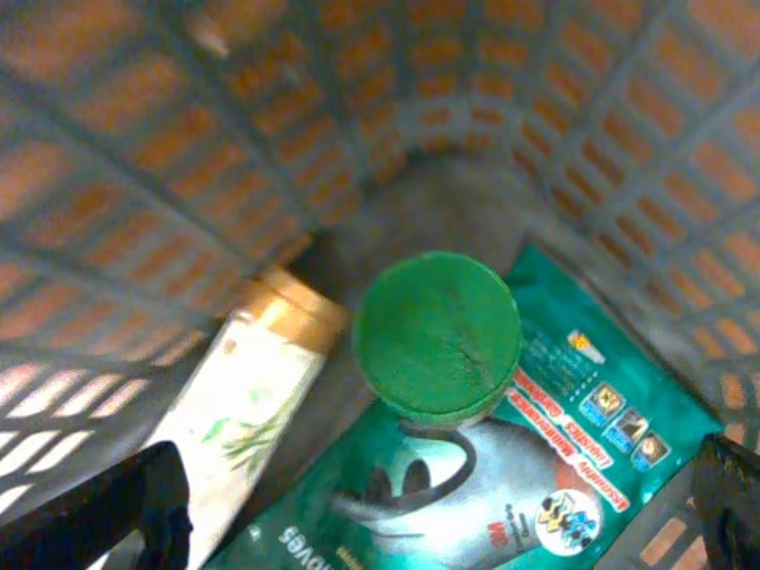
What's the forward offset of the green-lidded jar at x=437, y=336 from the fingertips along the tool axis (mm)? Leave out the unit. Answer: 102
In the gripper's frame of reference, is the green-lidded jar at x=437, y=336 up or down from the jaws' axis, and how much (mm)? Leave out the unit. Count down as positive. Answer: 34
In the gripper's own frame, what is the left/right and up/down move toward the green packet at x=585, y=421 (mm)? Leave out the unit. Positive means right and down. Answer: (74, 107)
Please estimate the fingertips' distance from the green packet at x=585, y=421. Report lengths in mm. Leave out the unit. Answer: 188
